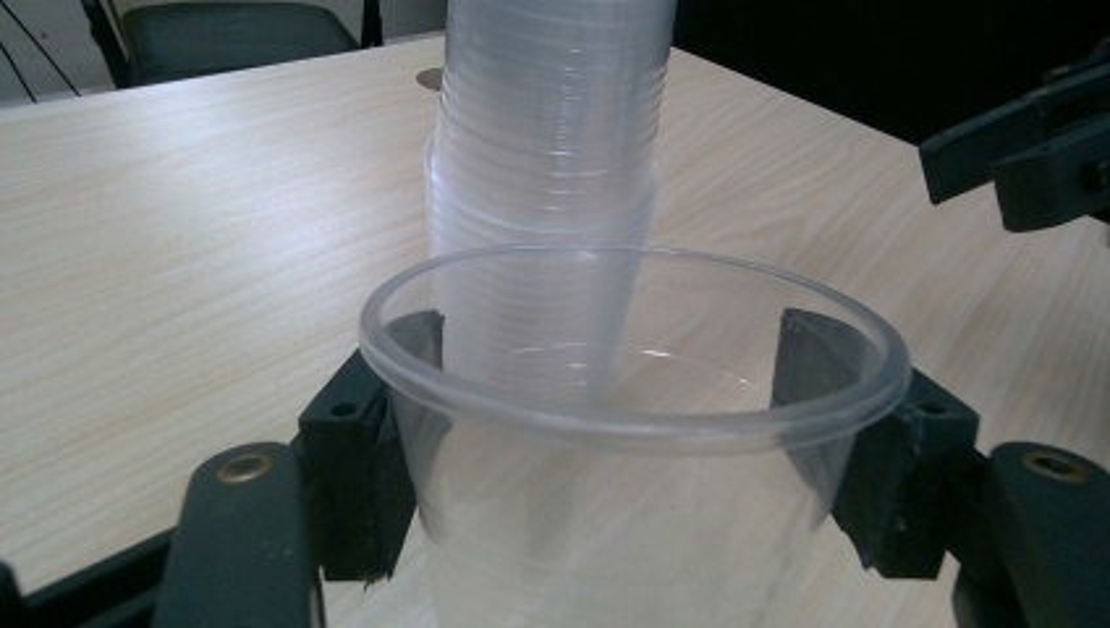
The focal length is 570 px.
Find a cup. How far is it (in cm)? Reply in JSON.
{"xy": [626, 501], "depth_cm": 6.0}
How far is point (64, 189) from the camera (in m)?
0.281
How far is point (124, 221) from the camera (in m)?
0.269
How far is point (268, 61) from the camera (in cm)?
96.9
